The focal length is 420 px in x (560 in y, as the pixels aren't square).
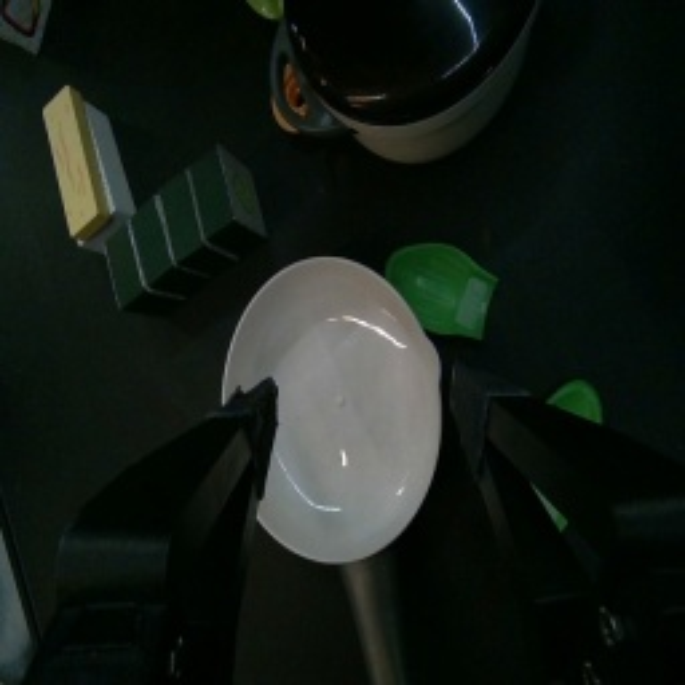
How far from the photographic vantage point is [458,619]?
247mm

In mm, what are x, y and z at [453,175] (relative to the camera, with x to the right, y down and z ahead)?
(66, -75, 253)

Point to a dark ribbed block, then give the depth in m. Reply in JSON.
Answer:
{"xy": [188, 242], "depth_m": 0.255}

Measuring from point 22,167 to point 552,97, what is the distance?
1.315 feet

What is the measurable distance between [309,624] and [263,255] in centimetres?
18.5

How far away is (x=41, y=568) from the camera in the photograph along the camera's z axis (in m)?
0.330

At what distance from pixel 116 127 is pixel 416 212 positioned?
23.7 cm

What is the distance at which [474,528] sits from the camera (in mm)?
247

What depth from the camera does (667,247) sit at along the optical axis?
0.223m

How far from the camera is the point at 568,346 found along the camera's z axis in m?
0.233

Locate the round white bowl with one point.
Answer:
(335,402)

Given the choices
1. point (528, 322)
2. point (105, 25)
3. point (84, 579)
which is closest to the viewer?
point (84, 579)

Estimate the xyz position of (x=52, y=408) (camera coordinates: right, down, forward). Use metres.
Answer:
(-0.232, 0.040, 0.330)

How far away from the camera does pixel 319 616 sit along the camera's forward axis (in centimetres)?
27.1

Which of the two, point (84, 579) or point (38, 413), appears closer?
point (84, 579)

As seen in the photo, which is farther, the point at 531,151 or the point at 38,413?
the point at 38,413

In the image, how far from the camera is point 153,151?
31.0 cm

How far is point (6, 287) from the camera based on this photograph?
346mm

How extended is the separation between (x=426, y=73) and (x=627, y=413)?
170 mm
